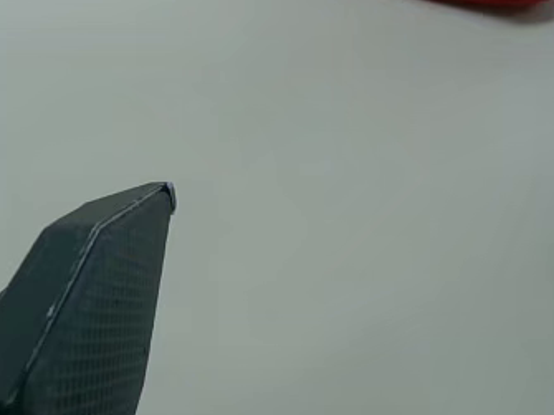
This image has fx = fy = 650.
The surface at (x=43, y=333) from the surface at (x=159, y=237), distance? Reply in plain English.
Estimated: 3.5 cm.
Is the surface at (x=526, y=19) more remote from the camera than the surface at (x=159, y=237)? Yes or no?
yes
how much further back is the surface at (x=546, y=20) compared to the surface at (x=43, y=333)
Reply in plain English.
By about 30.6 cm.
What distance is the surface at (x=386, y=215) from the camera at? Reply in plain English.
Looks like 23.9 cm.
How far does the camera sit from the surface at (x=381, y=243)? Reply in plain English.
Around 22.8 cm.
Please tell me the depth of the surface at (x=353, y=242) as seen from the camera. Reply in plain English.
It's 22.8 cm away.
